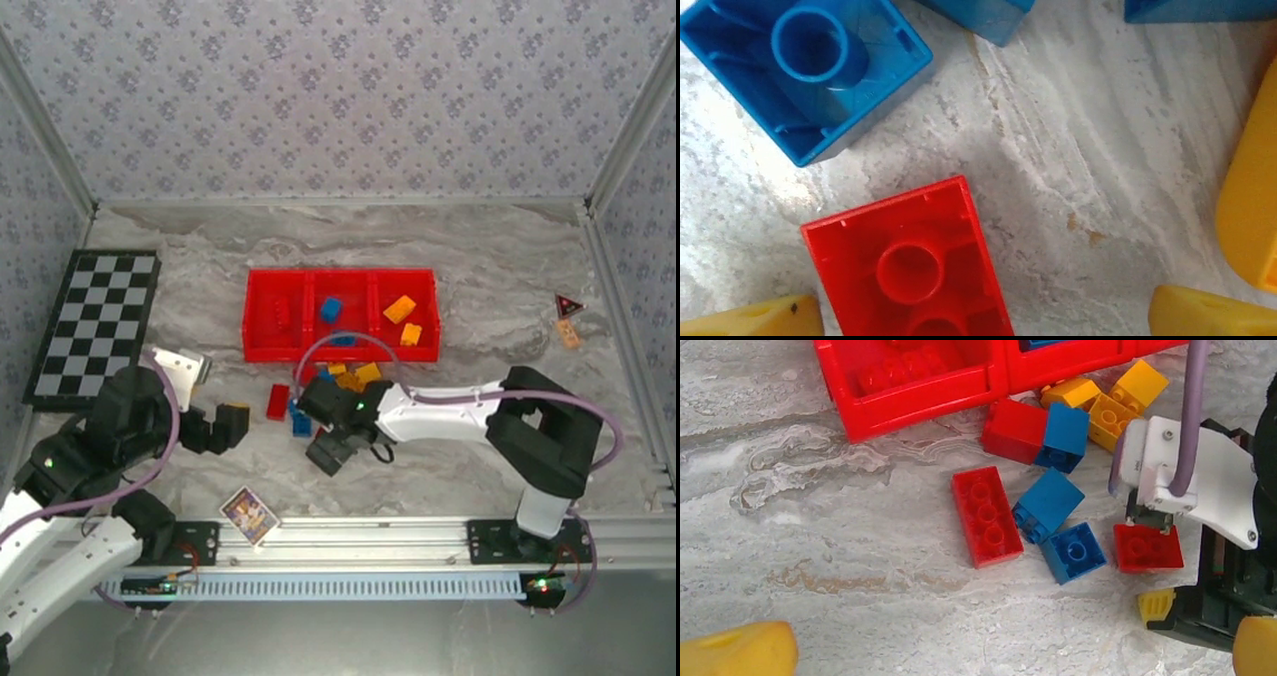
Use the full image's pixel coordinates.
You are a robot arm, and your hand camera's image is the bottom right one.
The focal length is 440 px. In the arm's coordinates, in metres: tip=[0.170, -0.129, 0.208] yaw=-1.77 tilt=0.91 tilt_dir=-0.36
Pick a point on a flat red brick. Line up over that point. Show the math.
Flat red brick: pixel (989, 514)
Spot straight below the gripper: (946, 673)
Error right in the picture ~ 0.021 m
Error up in the picture ~ 0.099 m
Picture right, in the arm's axes = (cos(yaw), sin(yaw)) = (cos(-1.77), sin(-1.77)) = (-0.198, -0.980)
Picture up, in the arm's axes = (-sin(yaw), cos(yaw)) = (0.980, -0.198)
Move = error right * picture right + error up * picture up = 0.021 * (-0.198, -0.980) + 0.099 * (0.980, -0.198) = (0.093, -0.040) m
Target = tip + move = (0.170, -0.129) + (0.093, -0.040) = (0.263, -0.169) m
Distance to move = sqrt(0.093**2 + (-0.040)**2) = 0.101 m
Lined up to begin with (within 0.02 m)? 0.101 >= 0.02, so no
